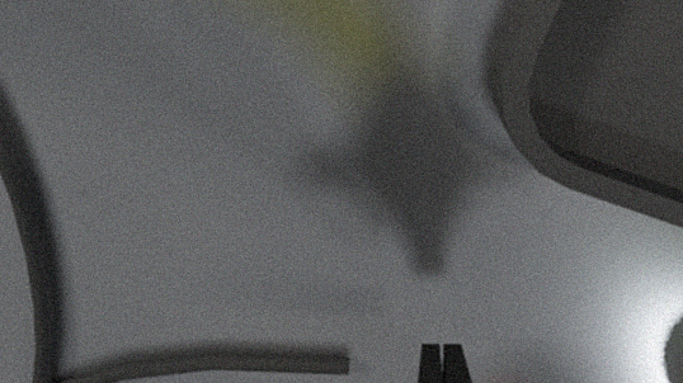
Along the direction of approach, how far does the point at (348, 6) lie ahead of the tips (m)?
0.022 m
If the gripper were to line up with the point at (348, 6), would it shift left or right?
left
How far up or down in the gripper frame must the TCP shift to be aligned with the point at (348, 6) (m)?
0.092 m up
